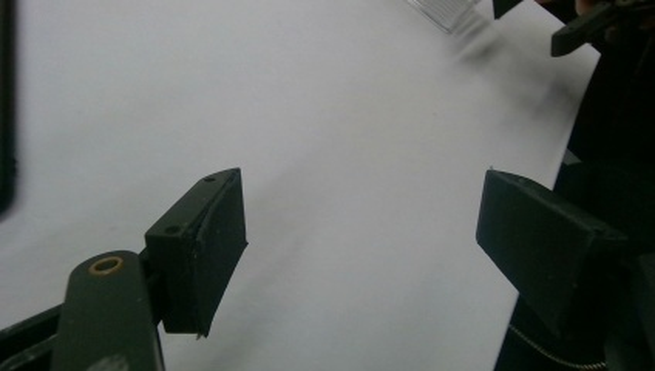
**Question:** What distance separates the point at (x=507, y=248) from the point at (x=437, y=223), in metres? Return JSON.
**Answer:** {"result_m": 0.13}

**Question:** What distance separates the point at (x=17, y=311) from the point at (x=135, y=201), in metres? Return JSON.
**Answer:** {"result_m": 0.06}

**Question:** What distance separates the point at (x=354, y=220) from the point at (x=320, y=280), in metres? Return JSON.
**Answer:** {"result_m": 0.04}

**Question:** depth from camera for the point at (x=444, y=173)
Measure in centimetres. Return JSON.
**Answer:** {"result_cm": 24}

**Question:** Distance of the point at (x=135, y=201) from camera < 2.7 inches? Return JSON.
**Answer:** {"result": false}

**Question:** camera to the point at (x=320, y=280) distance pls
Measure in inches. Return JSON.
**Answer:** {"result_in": 7}

